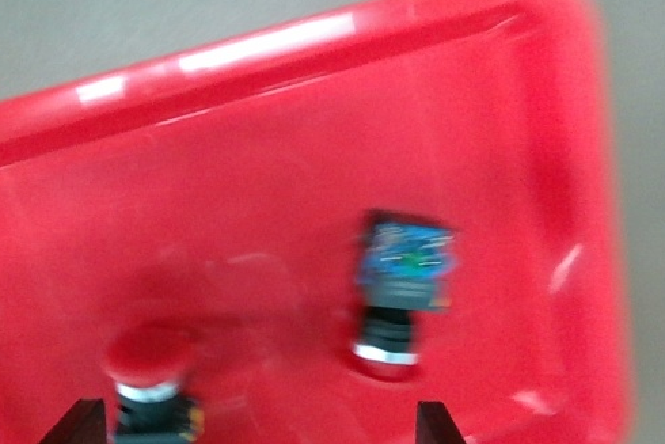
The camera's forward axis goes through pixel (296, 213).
What is the position of the red-capped button expressed in the camera frame? Axes: x right, y up, z backward. Answer in metres.
Answer:
(-0.065, -0.063, -0.231)
